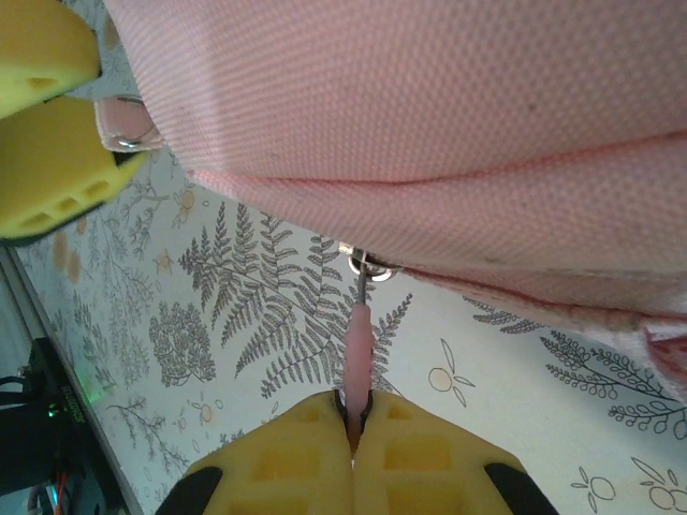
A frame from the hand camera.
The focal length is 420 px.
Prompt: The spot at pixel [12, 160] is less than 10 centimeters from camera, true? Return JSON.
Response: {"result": false}

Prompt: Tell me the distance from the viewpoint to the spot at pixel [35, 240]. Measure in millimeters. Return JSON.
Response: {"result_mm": 162}

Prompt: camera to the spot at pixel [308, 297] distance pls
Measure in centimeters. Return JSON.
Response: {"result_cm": 18.2}

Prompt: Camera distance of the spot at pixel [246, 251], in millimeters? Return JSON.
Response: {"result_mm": 211}

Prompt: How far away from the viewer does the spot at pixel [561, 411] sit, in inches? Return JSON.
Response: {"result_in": 4.6}

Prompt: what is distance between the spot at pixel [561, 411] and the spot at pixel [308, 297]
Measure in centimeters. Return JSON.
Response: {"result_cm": 10.4}

